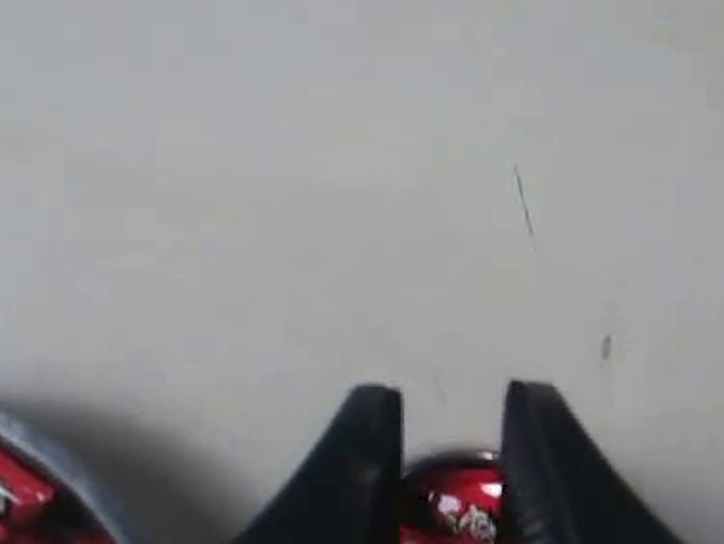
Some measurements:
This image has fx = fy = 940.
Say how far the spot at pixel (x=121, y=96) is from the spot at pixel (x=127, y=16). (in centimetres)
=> 3.2 cm
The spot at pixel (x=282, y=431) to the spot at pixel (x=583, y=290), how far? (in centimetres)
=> 11.2 cm
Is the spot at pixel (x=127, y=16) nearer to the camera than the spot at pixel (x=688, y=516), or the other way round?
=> The spot at pixel (x=688, y=516)
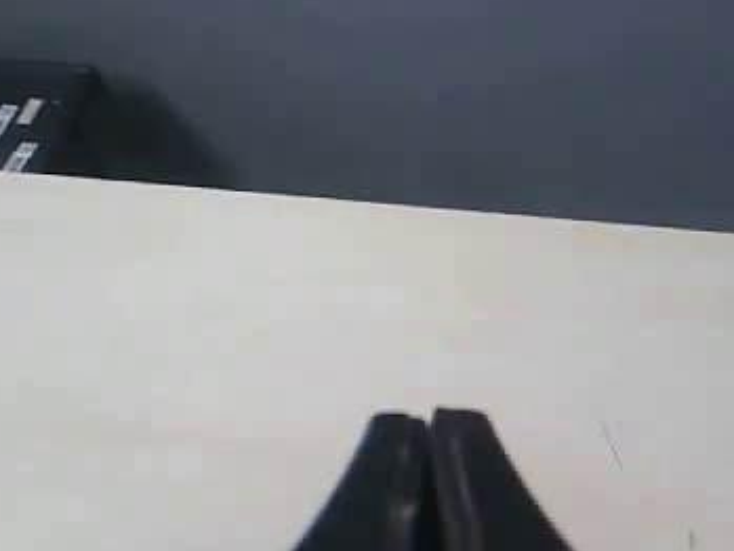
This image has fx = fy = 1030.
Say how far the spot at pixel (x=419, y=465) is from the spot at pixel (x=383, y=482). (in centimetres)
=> 0.5 cm
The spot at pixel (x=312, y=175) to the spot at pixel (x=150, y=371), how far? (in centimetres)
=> 55.8 cm
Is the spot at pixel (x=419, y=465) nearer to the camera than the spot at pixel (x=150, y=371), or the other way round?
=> The spot at pixel (x=419, y=465)
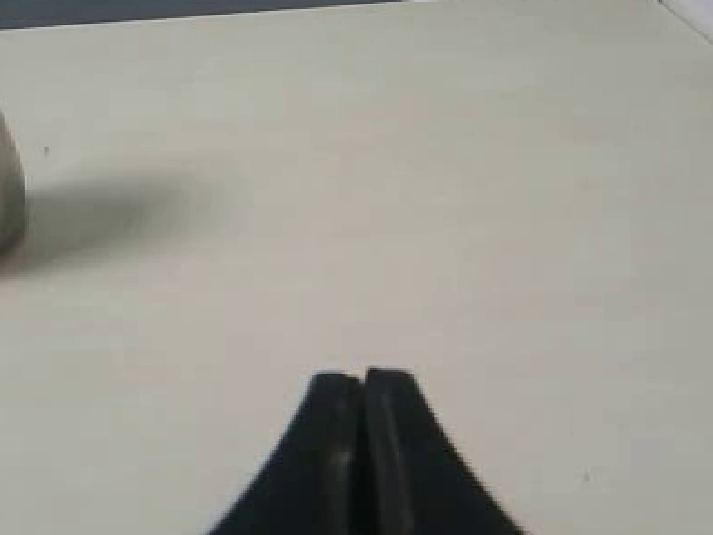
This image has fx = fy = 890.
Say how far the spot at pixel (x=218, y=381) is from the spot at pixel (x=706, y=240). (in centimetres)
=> 24.7 cm
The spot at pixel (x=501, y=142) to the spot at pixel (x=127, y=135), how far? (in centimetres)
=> 21.8 cm
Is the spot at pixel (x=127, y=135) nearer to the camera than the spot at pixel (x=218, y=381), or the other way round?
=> The spot at pixel (x=218, y=381)
